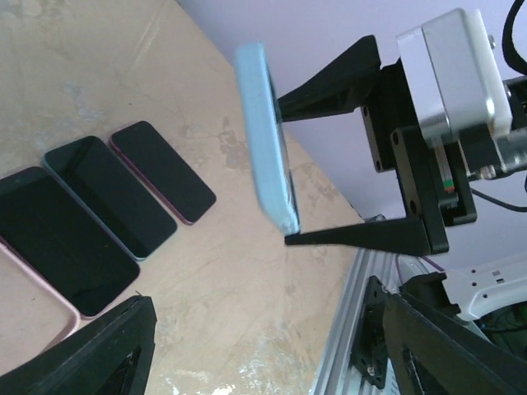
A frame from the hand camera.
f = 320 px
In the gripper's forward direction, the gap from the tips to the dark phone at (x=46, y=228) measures 173mm.
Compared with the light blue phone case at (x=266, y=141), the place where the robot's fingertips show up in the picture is lower.
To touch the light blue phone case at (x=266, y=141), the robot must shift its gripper 1mm left, 38mm up and 48mm forward.
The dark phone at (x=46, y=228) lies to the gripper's left.
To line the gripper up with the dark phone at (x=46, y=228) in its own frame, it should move 199mm left and 76mm down.
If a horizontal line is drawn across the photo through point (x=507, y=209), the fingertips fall below it.
